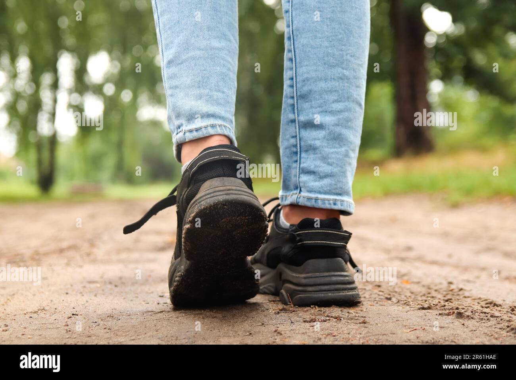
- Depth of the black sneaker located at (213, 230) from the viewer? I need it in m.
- 0.819 m
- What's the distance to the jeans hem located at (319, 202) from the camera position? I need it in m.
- 0.896 m
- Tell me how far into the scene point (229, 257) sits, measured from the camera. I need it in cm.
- 85.5 cm
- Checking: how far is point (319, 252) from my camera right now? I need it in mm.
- 918 mm
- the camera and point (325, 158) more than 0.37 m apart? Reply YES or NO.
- YES
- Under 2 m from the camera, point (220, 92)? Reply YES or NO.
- YES
